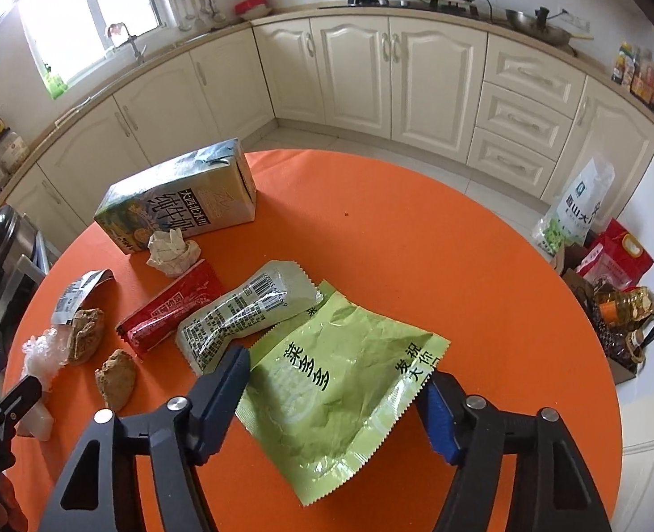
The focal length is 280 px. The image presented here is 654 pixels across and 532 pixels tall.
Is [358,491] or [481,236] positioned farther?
[481,236]

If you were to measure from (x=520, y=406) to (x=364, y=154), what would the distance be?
1.49 m

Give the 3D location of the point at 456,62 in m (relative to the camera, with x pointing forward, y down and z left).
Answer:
(0.804, -0.833, -0.530)

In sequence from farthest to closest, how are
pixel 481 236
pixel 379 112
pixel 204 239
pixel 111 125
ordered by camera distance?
pixel 379 112
pixel 111 125
pixel 204 239
pixel 481 236

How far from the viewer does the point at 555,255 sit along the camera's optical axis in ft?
2.82

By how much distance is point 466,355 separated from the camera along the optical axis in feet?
0.40

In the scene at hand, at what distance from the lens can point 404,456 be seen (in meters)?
0.10

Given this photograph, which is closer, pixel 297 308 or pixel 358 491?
pixel 358 491

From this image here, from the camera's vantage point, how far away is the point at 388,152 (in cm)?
140.7

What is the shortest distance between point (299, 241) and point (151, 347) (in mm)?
115

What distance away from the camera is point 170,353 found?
13.9 cm

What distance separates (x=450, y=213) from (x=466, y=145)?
1214mm

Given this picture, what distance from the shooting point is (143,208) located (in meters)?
0.16

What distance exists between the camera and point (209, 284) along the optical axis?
158mm

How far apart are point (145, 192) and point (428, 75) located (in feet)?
4.07

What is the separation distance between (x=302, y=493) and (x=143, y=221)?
0.19m

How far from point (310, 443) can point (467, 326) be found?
0.10 m

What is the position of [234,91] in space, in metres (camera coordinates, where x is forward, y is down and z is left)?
(1.308, -1.022, 0.533)

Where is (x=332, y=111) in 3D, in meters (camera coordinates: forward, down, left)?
(1.406, -0.886, -0.034)

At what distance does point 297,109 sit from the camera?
5.000 ft

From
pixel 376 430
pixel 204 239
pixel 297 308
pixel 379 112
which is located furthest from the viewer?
pixel 379 112

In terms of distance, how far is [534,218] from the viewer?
3.448ft

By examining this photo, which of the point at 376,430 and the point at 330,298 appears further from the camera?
the point at 330,298
